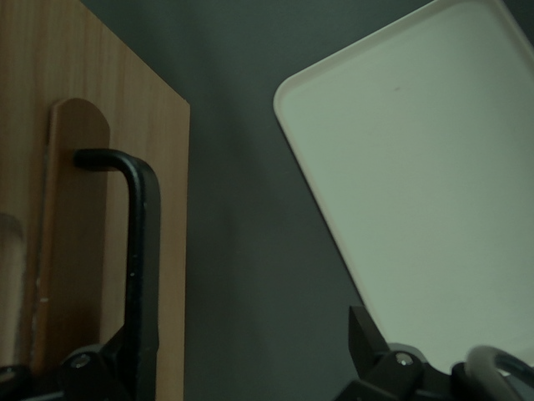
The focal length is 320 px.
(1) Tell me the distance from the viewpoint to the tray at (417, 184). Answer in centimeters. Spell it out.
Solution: thirty-four centimetres
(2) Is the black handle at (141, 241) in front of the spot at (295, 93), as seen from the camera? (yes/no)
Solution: yes
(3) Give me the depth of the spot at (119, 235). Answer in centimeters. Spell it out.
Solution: seventeen centimetres
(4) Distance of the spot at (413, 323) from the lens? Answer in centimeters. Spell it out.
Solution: thirty-three centimetres
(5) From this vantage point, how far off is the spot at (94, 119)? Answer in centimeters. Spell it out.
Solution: fifteen centimetres
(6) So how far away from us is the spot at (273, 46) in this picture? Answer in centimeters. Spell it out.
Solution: thirty-nine centimetres
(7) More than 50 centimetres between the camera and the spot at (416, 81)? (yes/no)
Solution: no
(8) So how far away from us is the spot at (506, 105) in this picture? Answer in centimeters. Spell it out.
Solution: thirty-three centimetres
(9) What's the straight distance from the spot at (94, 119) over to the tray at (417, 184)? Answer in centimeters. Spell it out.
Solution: thirty-one centimetres
